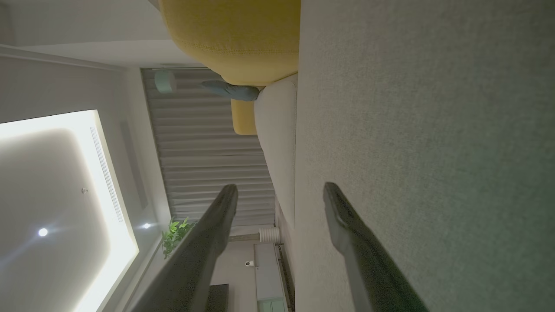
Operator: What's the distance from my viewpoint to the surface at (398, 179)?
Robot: Somewhere near 14.4 centimetres.
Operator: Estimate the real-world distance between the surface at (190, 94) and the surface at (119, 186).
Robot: Close to 177.9 centimetres.
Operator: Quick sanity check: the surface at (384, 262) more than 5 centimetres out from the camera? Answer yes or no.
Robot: Yes
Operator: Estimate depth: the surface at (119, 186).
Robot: It's about 309.8 centimetres away.
